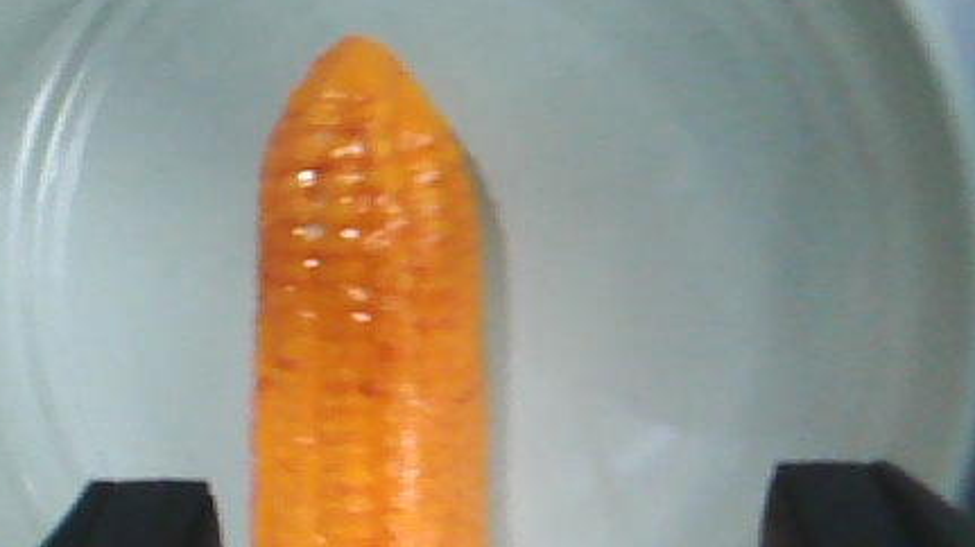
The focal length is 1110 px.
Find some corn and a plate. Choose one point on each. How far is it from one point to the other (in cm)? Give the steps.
Corn: at (372, 527), depth ≈ 17.9 cm
Plate: at (763, 186), depth ≈ 19.1 cm
Difference across the image ≈ 8.6 cm
Depth difference = 19.1 - 17.9 = 1.2 cm
Distance = √(difference across the image² + depth difference²) = √(8.6² + 1.2²) = 8.7 cm
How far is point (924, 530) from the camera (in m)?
0.096
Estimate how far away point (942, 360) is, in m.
0.170
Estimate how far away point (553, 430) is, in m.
0.207
